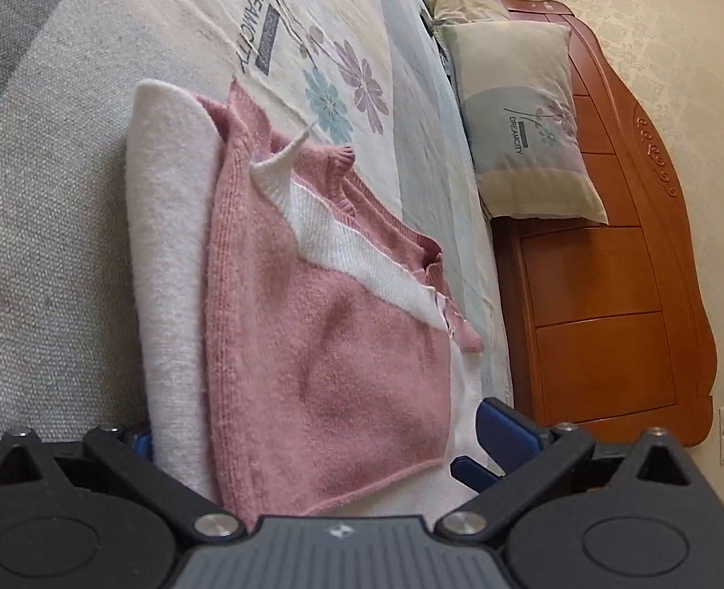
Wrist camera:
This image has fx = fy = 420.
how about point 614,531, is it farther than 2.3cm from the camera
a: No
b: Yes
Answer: b
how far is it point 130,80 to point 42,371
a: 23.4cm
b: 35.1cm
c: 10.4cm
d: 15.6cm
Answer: c
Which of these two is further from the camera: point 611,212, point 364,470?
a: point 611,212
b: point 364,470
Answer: a
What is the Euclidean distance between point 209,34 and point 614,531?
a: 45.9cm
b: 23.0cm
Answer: b
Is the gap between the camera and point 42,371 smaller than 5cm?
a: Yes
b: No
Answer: b
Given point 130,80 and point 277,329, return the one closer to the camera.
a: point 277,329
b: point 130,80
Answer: b
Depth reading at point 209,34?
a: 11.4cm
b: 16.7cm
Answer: b
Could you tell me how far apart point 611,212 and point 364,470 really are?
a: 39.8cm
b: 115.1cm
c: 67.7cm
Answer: b
